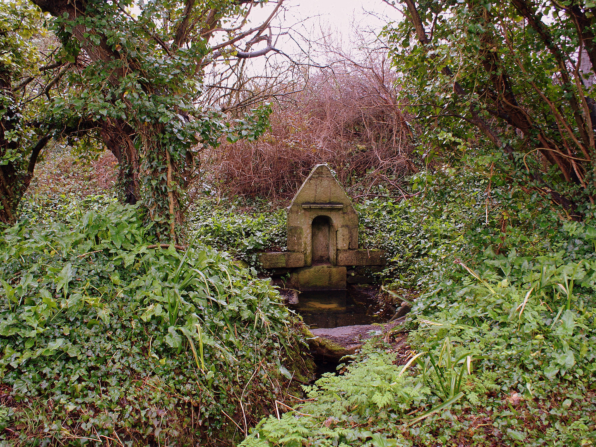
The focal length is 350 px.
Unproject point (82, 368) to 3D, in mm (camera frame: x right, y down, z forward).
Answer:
(-1443, 973, 2324)

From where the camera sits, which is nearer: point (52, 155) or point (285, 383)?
point (285, 383)

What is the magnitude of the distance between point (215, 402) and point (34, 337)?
1.31 meters

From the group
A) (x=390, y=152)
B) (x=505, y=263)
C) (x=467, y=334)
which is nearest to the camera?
(x=467, y=334)

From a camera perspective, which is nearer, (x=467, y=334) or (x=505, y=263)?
(x=467, y=334)

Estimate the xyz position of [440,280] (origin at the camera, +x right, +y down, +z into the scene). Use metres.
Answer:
(1.55, 0.62, 3.75)

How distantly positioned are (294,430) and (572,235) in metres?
2.84

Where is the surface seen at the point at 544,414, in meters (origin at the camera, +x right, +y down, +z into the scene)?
(1.45, 1.12, 2.03)

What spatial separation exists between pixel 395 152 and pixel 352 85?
248 centimetres

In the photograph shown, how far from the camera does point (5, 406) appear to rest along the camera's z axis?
206 centimetres

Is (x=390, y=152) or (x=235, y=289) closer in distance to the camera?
(x=235, y=289)

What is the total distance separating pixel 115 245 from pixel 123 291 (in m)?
0.49

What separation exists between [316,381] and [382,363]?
19.3 inches

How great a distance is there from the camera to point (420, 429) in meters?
2.05

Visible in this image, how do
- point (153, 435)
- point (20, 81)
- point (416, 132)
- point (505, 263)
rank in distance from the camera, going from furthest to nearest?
point (416, 132) → point (20, 81) → point (505, 263) → point (153, 435)

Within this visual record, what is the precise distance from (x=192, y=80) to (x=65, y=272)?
6.97 ft

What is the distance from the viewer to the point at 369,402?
2202mm

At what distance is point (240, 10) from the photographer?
466 cm

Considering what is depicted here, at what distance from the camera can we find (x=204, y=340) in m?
2.60

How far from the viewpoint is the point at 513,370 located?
2356 mm

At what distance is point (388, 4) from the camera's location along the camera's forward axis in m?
3.78

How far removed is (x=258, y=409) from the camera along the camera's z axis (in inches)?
106

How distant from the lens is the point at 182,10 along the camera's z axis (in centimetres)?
394
